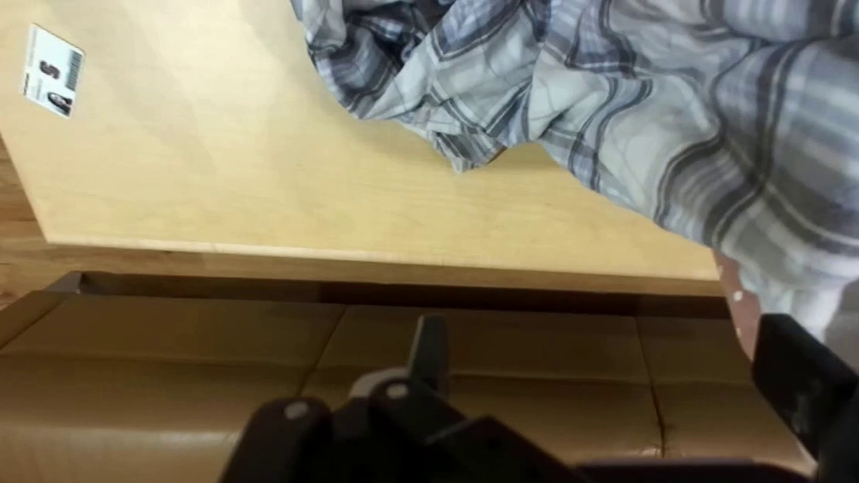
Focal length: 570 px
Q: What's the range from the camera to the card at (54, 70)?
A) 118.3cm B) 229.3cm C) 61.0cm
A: C)
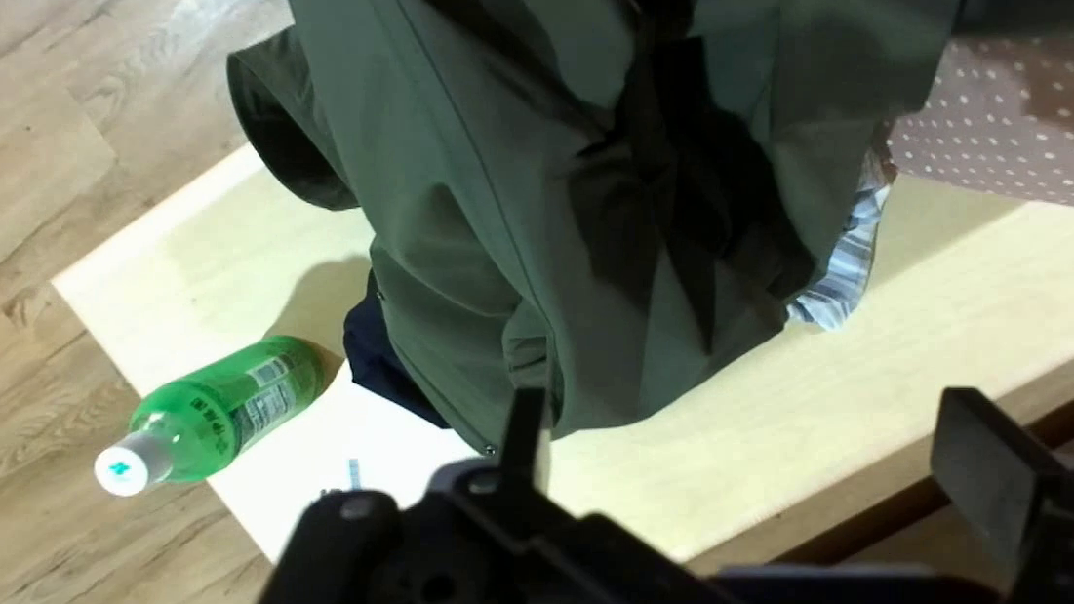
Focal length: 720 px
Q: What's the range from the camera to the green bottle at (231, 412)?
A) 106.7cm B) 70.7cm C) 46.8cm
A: C)
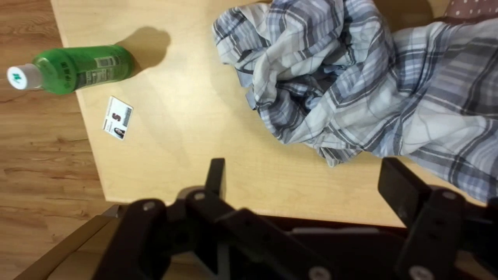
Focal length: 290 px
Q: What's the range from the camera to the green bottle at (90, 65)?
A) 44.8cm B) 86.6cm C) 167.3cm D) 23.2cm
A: A)
